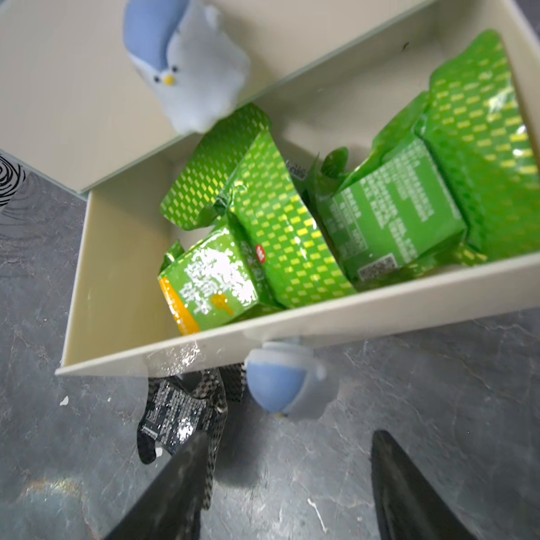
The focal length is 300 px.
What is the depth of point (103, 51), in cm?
8.8
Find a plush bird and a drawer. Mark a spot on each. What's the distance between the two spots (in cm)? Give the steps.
Plush bird: at (191, 64), depth ≈ 7.5 cm
Drawer: at (330, 109), depth ≈ 14.7 cm
Offset across the image ≈ 5.1 cm
Depth offset = 14.7 - 7.5 = 7.2 cm
Distance = √(offset across the image² + depth offset²) = √(5.1² + 7.2²) = 8.8 cm
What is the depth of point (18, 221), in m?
0.421
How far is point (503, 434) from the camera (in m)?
0.133
